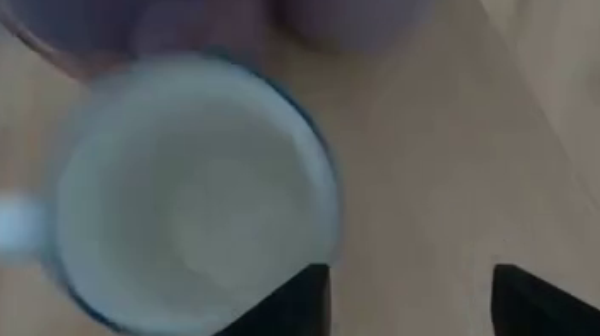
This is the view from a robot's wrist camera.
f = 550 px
How far would my fingertips travel in a straight line to get to the white mug located at (192, 216), in inches?
Answer: around 3.2 in
how far do I still have to push forward to be even with the board located at (469, 194)
[inches]
Answer: around 6.5 in
Where is the board located at (469, 194) left-right relative to the gripper fingers, and how far, in inches?
Answer: right by 1.5 in
